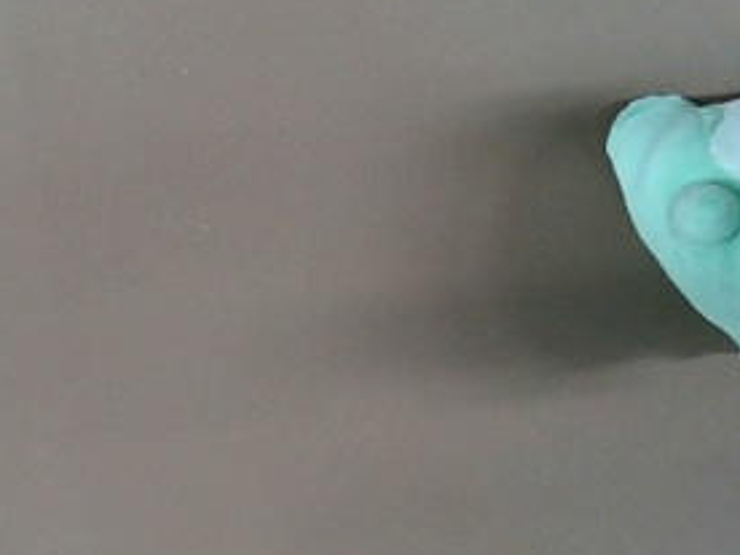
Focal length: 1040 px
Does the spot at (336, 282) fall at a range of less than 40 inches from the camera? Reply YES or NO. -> YES.
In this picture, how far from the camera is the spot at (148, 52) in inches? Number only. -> 17.2
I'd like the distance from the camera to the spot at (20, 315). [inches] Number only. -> 18.2
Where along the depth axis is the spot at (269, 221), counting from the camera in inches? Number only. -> 18.5
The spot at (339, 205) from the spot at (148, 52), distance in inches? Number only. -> 4.2
